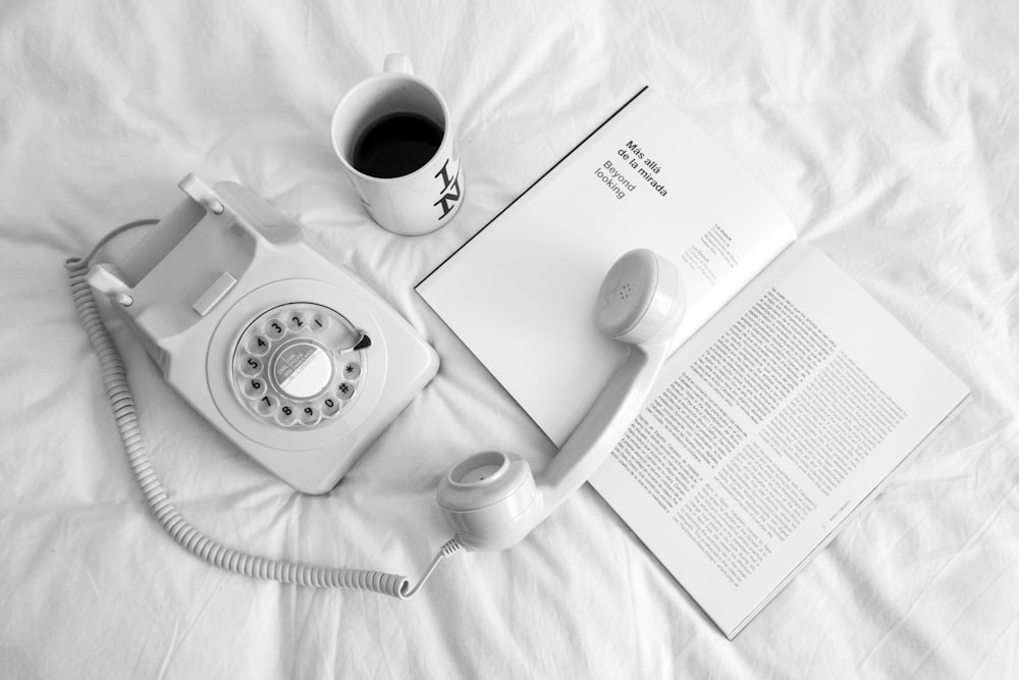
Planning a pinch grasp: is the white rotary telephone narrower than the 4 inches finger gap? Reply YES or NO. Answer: NO
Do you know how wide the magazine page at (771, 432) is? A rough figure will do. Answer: About 7 inches
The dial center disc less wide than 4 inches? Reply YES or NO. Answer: YES
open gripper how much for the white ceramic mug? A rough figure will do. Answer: About 3 inches
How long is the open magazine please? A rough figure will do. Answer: About 13 inches
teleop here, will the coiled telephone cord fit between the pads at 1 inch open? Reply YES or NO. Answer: YES
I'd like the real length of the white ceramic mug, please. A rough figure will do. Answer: About 5 inches
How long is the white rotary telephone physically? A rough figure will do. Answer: About 14 inches
